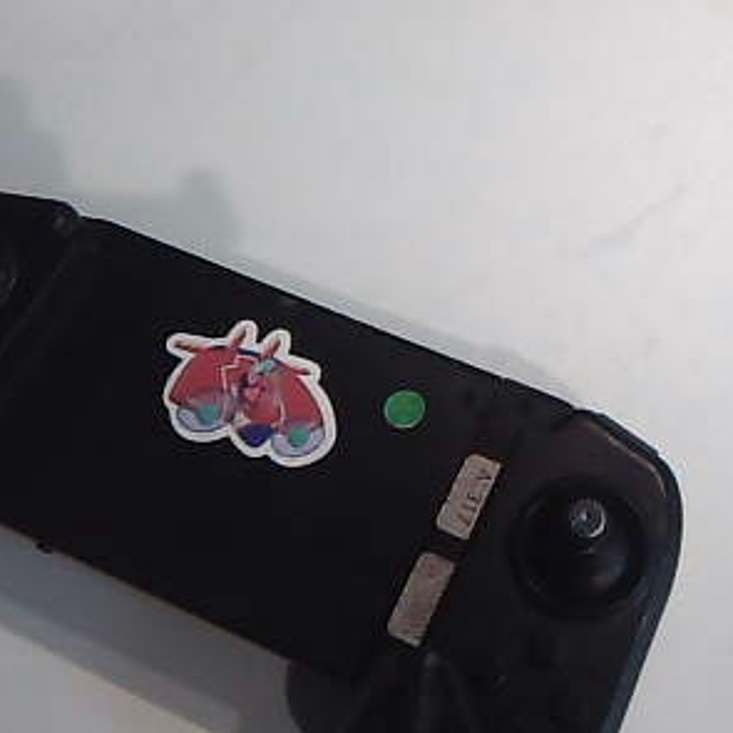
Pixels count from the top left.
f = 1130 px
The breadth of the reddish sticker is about 3.8 centimeters.
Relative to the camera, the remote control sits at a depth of 25.1 centimeters.
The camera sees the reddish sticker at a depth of 27.1 centimeters.
